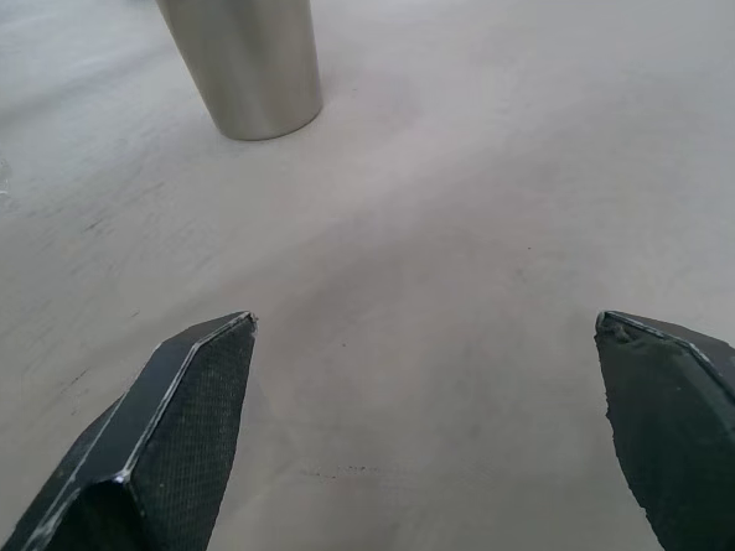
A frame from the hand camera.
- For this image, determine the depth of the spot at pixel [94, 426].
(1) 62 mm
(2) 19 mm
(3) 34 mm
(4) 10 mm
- 1
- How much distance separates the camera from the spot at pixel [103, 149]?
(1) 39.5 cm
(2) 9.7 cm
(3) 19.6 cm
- 3
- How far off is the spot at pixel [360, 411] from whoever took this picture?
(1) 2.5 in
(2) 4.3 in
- 2
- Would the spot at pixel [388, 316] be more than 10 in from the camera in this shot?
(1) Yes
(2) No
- 2
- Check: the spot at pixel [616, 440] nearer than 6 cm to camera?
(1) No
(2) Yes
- 1
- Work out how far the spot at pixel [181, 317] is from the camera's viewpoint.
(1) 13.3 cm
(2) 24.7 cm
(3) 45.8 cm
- 1
